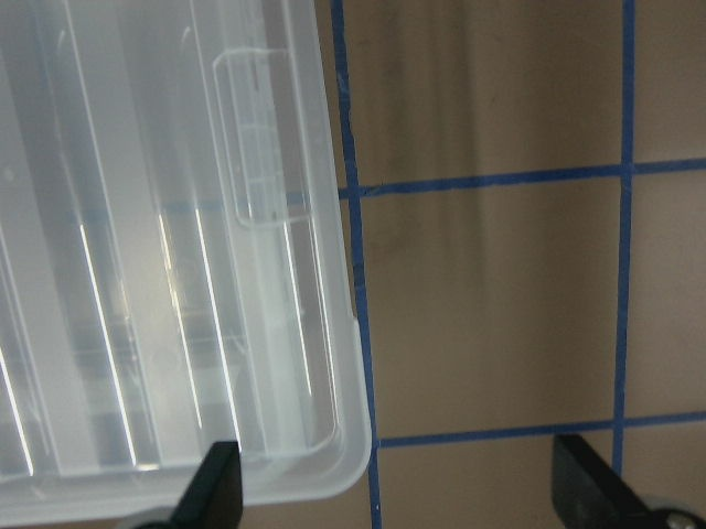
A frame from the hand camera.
Tell me if the spot at pixel 455,473 is nearer to the camera than 400 millimetres. True or false?

false

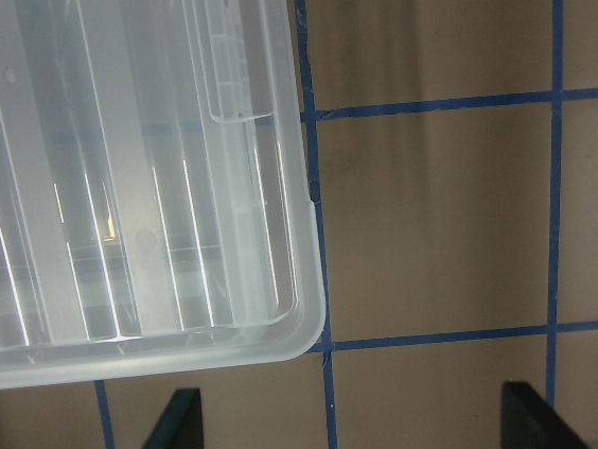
Tell me if the spot at pixel 539,66 is nearer to the camera than 210 millimetres. True or false?

false

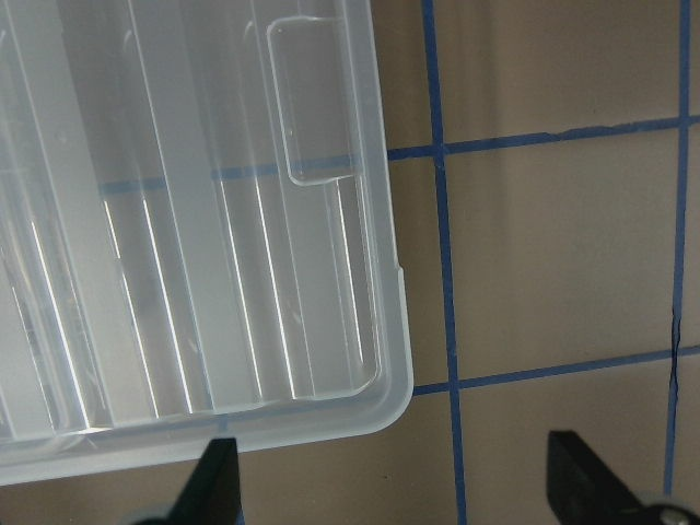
Tell me if the spot at pixel 576,15 is nearer to the camera than 760 millimetres. True or false?

true

